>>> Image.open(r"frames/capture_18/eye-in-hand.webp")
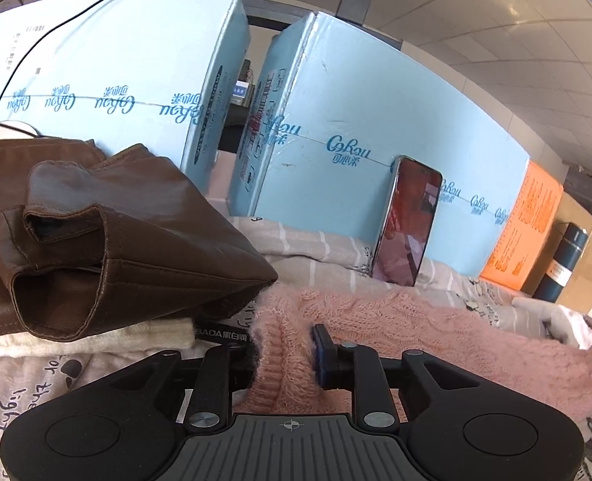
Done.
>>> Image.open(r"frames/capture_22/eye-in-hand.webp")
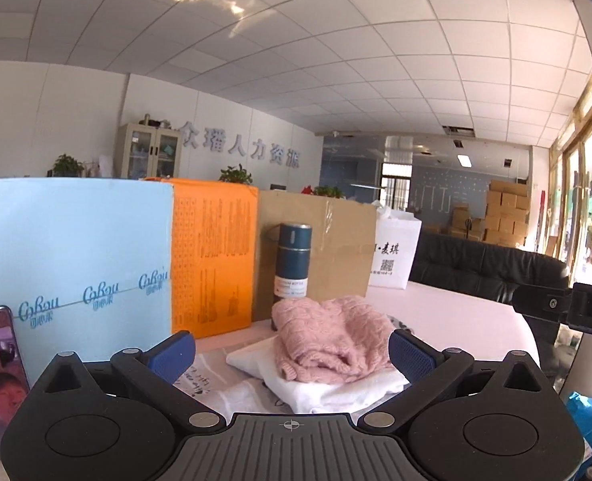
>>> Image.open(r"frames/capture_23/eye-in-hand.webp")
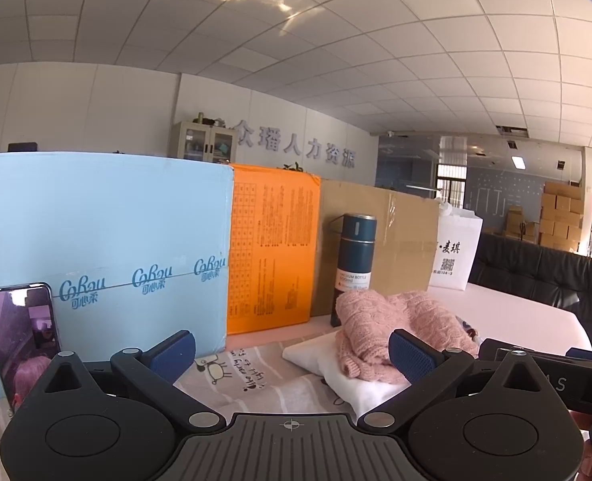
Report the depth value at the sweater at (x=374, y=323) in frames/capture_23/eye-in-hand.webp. 0.336 meters
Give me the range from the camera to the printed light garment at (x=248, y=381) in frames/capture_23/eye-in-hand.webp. 0.359 meters
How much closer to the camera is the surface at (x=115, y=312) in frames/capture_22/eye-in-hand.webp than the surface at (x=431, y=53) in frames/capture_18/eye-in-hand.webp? 3.056 meters
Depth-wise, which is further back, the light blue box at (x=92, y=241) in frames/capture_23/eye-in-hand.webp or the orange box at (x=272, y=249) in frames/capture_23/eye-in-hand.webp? the orange box
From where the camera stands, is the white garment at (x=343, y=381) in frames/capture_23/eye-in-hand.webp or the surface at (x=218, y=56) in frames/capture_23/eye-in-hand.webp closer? the white garment at (x=343, y=381) in frames/capture_23/eye-in-hand.webp
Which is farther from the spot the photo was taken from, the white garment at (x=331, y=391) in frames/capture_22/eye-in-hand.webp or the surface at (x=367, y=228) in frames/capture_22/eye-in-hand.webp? the surface at (x=367, y=228) in frames/capture_22/eye-in-hand.webp
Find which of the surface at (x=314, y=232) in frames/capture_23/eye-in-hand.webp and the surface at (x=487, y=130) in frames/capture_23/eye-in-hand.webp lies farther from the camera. the surface at (x=487, y=130) in frames/capture_23/eye-in-hand.webp
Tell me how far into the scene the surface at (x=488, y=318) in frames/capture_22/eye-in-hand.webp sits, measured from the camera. 0.731 meters
